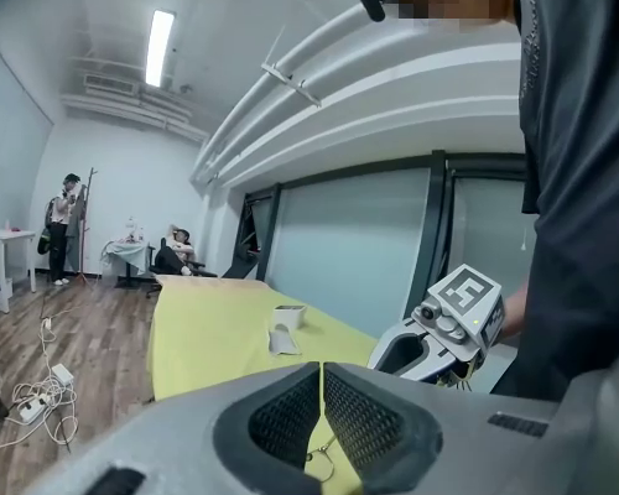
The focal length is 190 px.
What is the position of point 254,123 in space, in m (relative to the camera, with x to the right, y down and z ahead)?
(-0.475, -1.076, 1.468)

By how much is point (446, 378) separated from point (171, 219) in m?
3.864

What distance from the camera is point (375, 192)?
1.362 meters

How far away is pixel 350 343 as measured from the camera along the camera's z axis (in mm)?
680

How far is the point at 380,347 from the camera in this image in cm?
21.2

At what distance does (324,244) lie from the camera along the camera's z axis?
1.646m

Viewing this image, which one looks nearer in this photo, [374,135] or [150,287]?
[374,135]

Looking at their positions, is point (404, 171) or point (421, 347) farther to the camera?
point (404, 171)

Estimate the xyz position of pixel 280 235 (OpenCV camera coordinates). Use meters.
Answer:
(-0.335, -0.138, 2.164)

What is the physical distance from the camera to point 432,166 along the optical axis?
942mm

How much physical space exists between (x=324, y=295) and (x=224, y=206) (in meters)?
2.229

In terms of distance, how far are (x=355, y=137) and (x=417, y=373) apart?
4.212ft

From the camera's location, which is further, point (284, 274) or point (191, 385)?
point (284, 274)

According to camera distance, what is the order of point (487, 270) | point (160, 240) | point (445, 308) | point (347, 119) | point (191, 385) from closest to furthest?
point (445, 308) < point (191, 385) < point (487, 270) < point (347, 119) < point (160, 240)

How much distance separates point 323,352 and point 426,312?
459 mm

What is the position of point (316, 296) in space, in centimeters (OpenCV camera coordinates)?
(5.8, 43.1, 161.1)

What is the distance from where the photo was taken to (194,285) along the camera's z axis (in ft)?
3.337

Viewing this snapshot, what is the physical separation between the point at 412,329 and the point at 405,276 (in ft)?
3.258

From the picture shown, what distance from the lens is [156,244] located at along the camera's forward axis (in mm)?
2760

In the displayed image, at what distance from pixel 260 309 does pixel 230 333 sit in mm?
299

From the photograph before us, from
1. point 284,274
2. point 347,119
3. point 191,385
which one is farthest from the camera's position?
point 284,274

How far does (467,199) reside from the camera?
0.951 metres

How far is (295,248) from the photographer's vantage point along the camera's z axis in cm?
193.6
